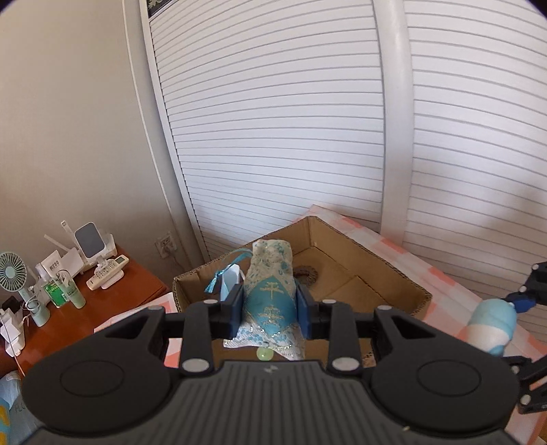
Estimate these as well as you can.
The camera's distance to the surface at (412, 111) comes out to 0.327m.
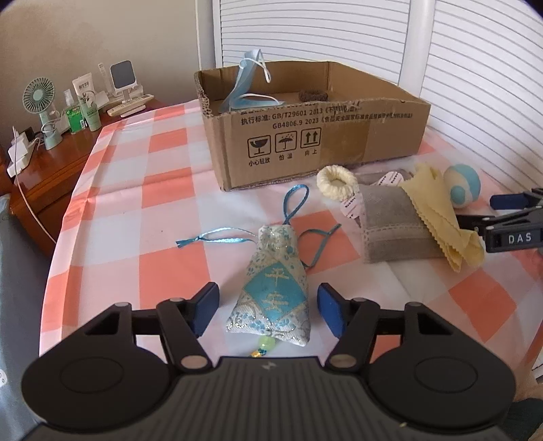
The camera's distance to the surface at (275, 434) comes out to 0.037m.
